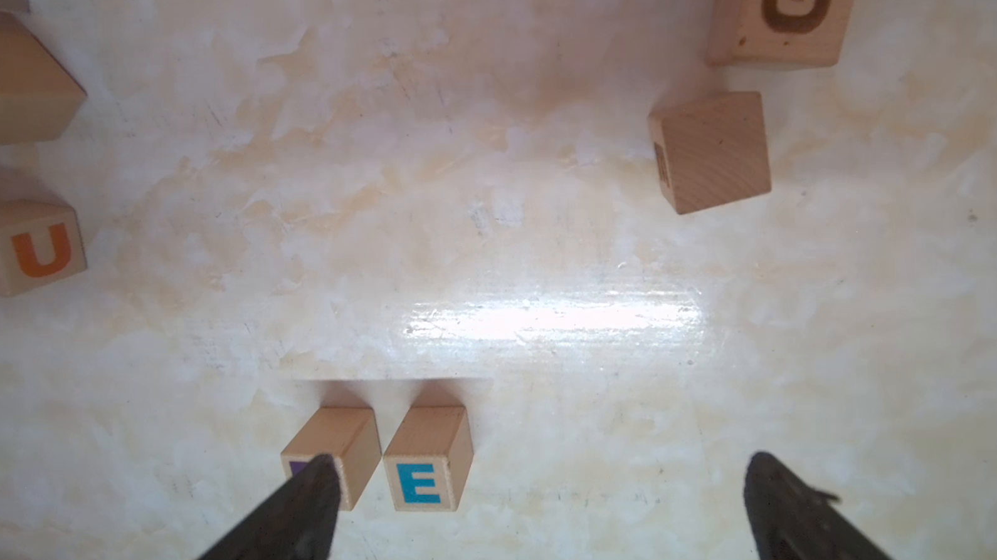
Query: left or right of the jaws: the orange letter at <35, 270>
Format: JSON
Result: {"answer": "left"}
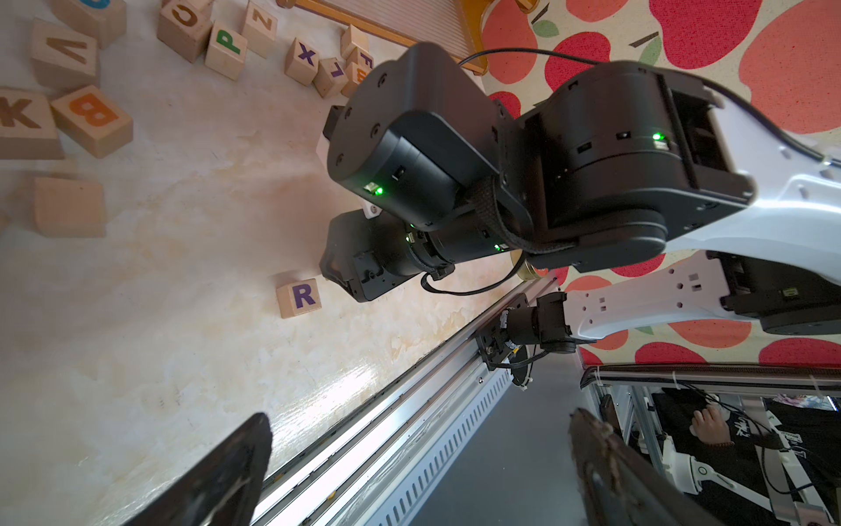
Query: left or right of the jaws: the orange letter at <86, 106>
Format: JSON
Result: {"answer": "left"}
